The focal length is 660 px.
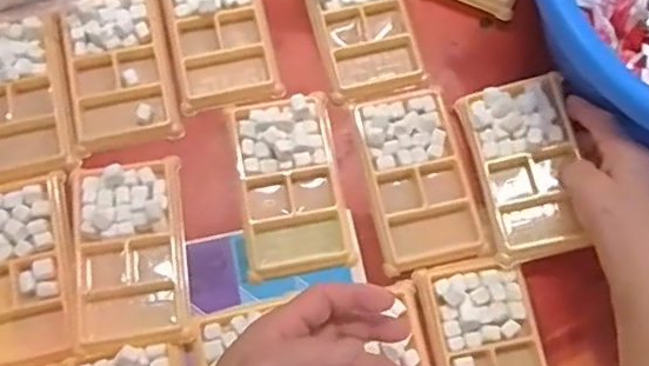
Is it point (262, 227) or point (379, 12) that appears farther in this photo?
point (379, 12)

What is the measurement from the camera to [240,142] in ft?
1.66

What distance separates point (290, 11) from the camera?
22.25 inches

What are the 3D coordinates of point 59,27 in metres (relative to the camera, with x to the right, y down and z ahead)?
(-0.210, -0.123, 0.530)

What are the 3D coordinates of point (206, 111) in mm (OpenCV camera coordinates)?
(-92, -56, 521)

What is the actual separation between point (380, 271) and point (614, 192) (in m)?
0.17

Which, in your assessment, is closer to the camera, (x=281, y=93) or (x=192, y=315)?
(x=192, y=315)

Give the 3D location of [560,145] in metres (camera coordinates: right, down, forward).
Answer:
(0.175, -0.028, 0.491)

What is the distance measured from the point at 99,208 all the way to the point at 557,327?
345mm

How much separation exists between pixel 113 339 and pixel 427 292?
22.0 cm

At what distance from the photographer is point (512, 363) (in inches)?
18.46

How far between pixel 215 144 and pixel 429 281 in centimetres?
19.4

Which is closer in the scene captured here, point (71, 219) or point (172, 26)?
point (71, 219)

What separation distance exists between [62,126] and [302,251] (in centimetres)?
20.5

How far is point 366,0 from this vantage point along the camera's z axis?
54.5 cm

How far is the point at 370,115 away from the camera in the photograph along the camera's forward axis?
0.51 metres

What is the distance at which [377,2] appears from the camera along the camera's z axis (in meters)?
0.54

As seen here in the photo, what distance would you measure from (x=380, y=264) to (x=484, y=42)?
20.6 cm

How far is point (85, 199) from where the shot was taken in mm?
486

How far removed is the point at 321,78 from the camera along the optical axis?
546 millimetres

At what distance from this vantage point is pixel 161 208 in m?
0.48
